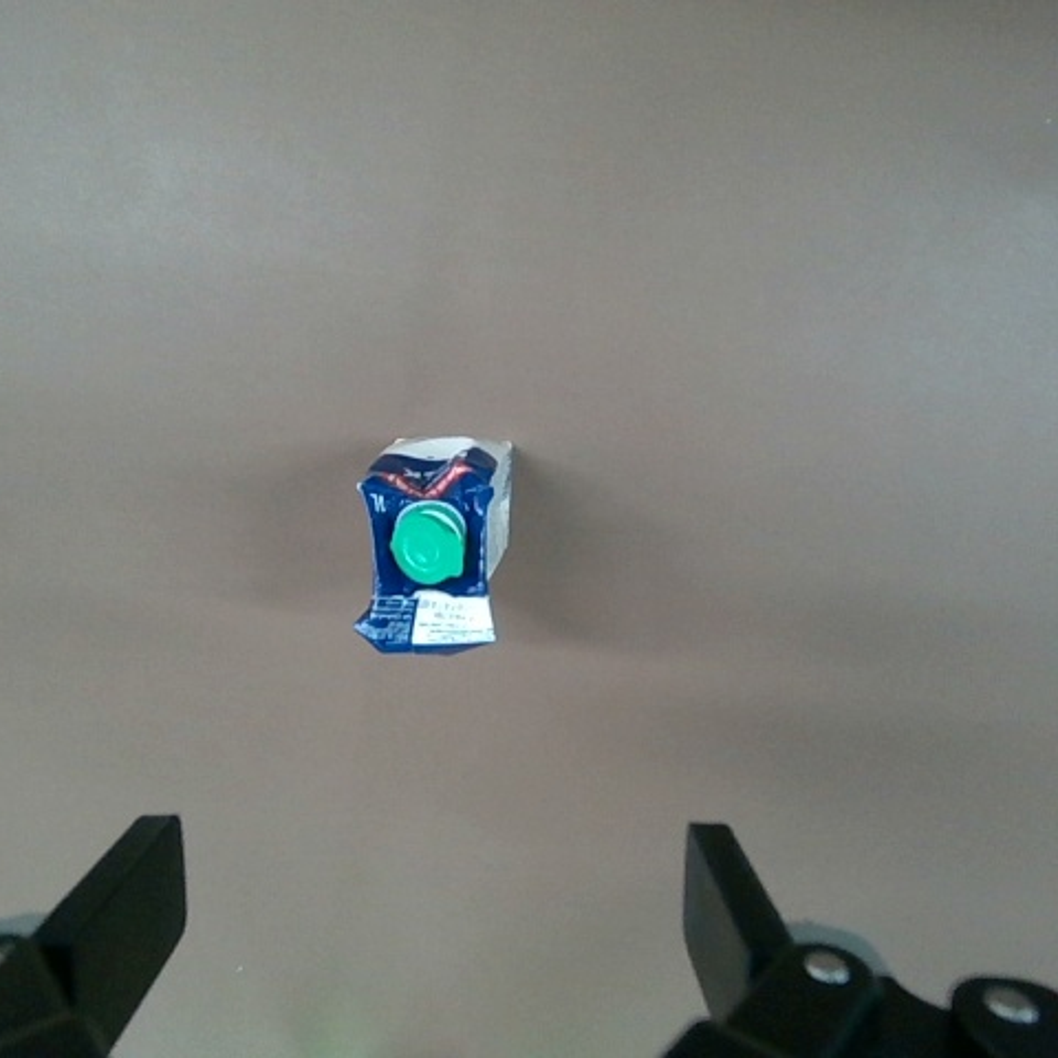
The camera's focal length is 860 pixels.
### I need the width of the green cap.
approximately 1.2 in

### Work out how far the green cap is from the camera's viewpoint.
approximately 14.2 in

